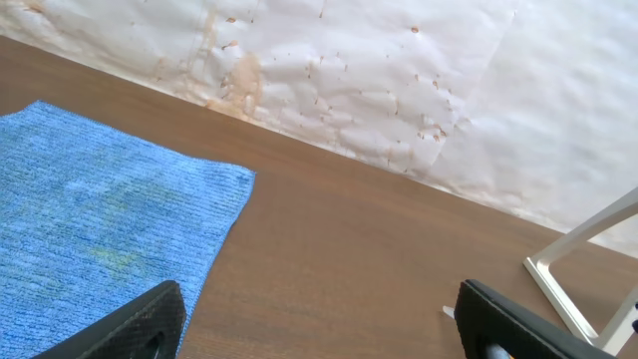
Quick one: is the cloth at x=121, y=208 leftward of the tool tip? Yes
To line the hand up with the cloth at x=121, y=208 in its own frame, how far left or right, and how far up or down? Shift 20.4 cm left and 9.5 cm down.
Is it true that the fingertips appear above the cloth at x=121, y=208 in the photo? No.
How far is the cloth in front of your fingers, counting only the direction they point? Still 19.1 cm.
